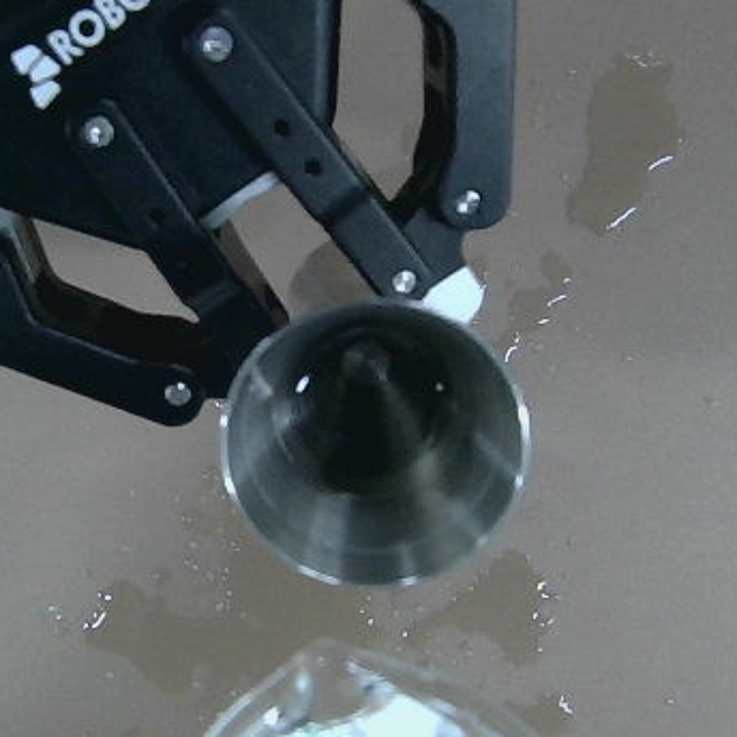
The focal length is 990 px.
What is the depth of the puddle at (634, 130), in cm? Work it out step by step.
Physical span ≈ 6.1 cm
Endpoints: (612, 231), (651, 55)
Apparent span = √((651 - 612)² + (231 - 55)²) = 180 px
Distance = focal length × physical span / apparent span = 990 × 6.1 / 180 = 33.5 cm
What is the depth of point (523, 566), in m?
0.37
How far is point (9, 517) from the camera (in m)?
0.38
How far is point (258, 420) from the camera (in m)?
0.17
